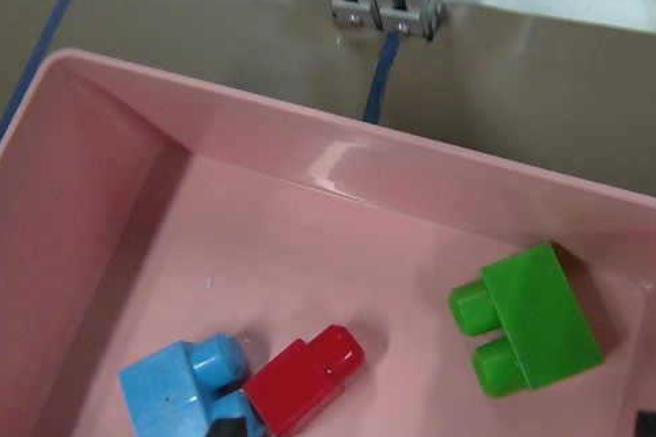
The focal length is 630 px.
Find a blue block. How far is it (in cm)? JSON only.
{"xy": [173, 390], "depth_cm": 32.0}
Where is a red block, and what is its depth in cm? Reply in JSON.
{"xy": [302, 380], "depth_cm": 30.8}
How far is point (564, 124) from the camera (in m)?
0.36
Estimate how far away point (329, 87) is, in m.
0.39
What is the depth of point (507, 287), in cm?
30.8
